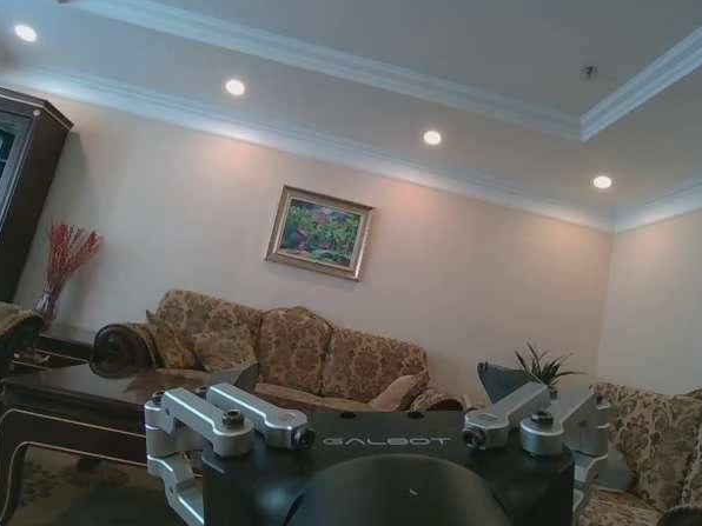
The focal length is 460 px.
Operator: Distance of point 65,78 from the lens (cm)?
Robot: 360.3
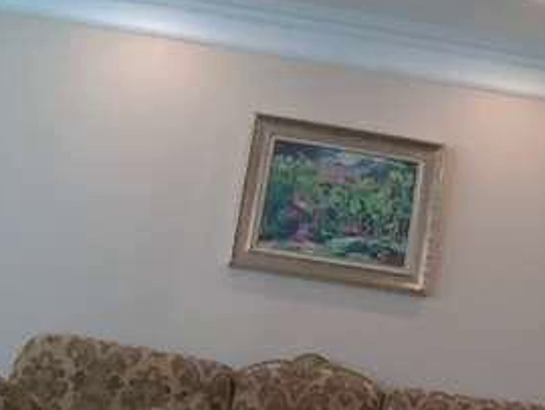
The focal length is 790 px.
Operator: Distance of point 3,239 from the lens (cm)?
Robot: 306.9
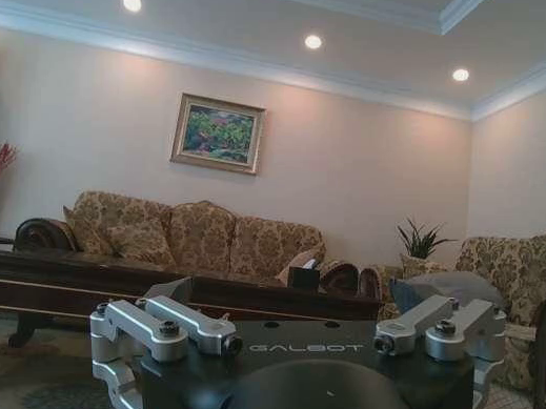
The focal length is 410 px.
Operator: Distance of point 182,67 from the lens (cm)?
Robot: 363.4
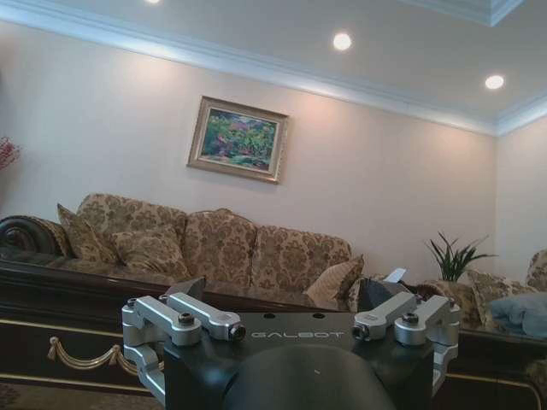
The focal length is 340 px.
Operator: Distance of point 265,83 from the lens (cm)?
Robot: 294.4
